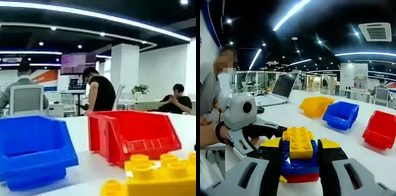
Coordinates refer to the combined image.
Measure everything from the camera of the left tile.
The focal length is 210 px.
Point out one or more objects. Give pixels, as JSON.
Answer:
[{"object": "bins", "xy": [35, 149]}]

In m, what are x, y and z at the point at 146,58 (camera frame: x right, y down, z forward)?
(1.411, -1.195, 6.202)

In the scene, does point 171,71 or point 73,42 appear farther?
point 73,42

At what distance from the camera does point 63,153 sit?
0.284 meters

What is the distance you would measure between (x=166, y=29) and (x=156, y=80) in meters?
1.511

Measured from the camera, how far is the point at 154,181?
0.083 metres

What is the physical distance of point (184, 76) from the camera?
5.255m

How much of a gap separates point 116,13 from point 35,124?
4480mm

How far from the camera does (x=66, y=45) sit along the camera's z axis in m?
6.598

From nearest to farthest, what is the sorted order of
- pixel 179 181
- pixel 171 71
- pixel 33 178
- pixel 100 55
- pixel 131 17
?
pixel 179 181
pixel 33 178
pixel 131 17
pixel 171 71
pixel 100 55

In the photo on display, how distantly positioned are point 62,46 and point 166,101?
4.143 meters

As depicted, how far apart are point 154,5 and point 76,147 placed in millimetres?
4174

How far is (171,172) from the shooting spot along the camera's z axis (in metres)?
0.086

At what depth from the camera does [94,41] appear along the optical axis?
20.819 ft

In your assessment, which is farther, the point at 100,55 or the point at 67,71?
the point at 100,55

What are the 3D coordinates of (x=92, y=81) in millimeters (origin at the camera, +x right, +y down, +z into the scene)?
(-69, -188, 2472)

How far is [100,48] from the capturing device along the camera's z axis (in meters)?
6.473

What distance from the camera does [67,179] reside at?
29.6cm
